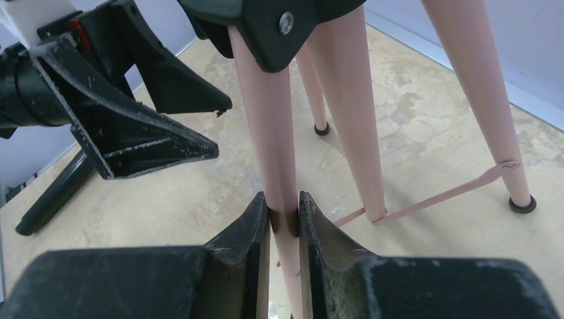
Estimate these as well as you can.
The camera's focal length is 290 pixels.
lens-to-pixel <513, 21> distance: 11.6 in.
pixel <116, 93> depth value: 7.5 in.
pixel <247, 197> range from camera: 15.0 in.
measured depth of pixel <42, 130>: 21.7 in.
farther item, pixel <36, 50> vs pixel <4, 106>: Pixel <4, 106>.
